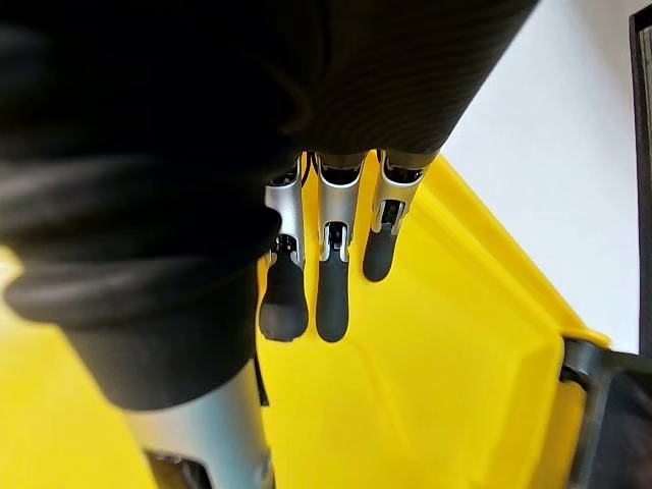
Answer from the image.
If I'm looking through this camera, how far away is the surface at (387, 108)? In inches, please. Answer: Around 2.6 in.
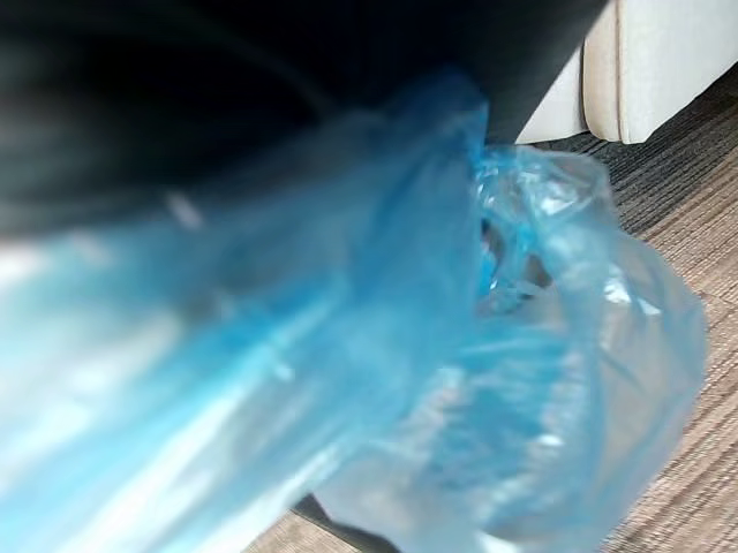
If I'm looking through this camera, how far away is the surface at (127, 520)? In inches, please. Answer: Around 4.6 in.
